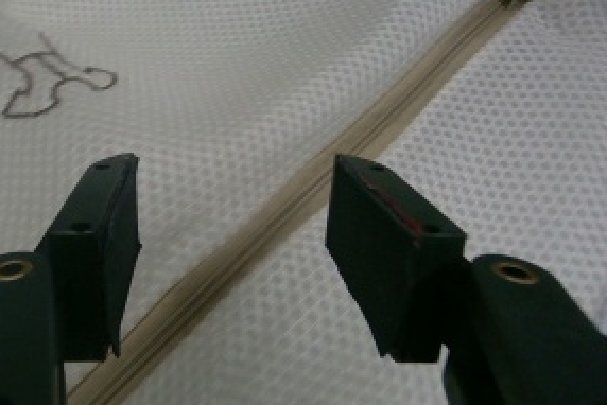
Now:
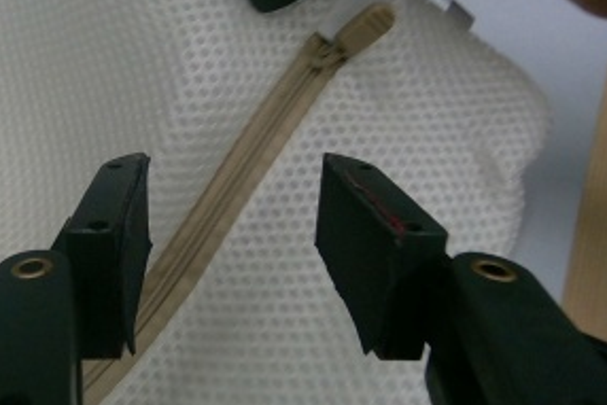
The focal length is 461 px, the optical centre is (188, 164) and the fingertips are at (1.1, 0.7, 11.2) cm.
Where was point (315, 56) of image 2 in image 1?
out of view
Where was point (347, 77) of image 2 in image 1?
[535, 9]
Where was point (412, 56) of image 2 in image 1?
out of view
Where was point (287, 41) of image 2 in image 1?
out of view
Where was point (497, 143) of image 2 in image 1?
out of view
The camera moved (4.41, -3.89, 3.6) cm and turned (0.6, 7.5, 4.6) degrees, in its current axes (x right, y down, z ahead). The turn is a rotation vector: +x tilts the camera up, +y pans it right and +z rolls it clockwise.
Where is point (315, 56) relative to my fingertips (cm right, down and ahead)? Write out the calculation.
Match in image 1: out of view, so can't triangulate
Estimated depth ≈ 15.3 cm
Right of the camera = (x − centre x) × depth / focal length = (315 − 188) × 15.3 / 461 = 4.2 cm
Down from the camera = (y − centre y) × depth / focal length = (56 − 164) × 15.3 / 461 = -3.6 cm
Offset = (right, down, depth) − fingertips = (4.2, -3.6, 15.3) − (1.1, 0.7, 11.2) = (3.1, -4.3, 4.1) cm
Would the fingertips close on that exact spot? no
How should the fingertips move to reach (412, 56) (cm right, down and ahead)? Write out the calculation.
Match in image 1: out of view, so can't triangulate
Estimated depth ≈ 15.3 cm
Right of the camera = (x − centre x) × depth / focal length = (412 − 188) × 15.3 / 461 = 7.4 cm
Down from the camera = (y − centre y) × depth / focal length = (56 − 164) × 15.3 / 461 = -3.6 cm
Offset = (right, down, depth) − fingertips = (7.4, -3.6, 15.3) − (1.1, 0.7, 11.2) = (6.3, -4.3, 4.1) cm
Would the fingertips close on that exact spot? no
